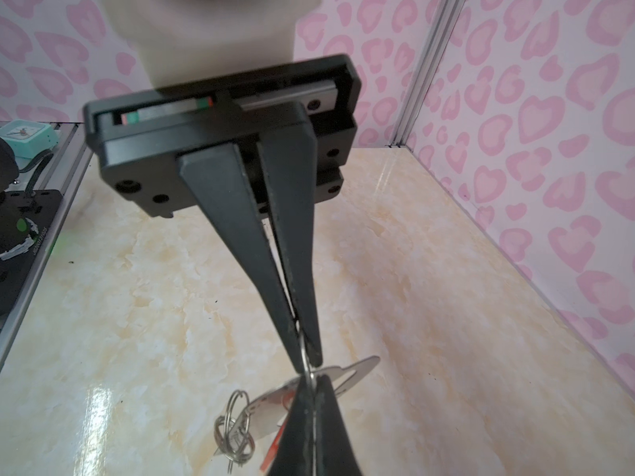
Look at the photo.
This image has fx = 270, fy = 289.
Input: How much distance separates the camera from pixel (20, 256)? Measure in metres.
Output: Roughly 0.324 m from the viewpoint.
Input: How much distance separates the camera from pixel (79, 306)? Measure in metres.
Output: Roughly 0.307 m from the viewpoint.
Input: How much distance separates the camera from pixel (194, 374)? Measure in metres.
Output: Roughly 0.282 m from the viewpoint.
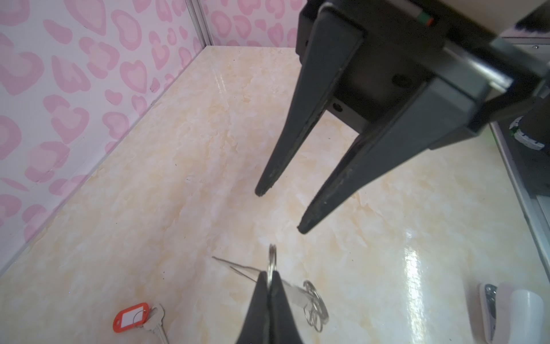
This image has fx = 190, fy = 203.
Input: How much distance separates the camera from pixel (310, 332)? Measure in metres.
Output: Roughly 0.215 m from the viewpoint.
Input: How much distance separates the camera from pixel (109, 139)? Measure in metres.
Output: Roughly 0.446 m from the viewpoint.
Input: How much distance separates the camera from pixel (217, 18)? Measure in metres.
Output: Roughly 0.624 m from the viewpoint.
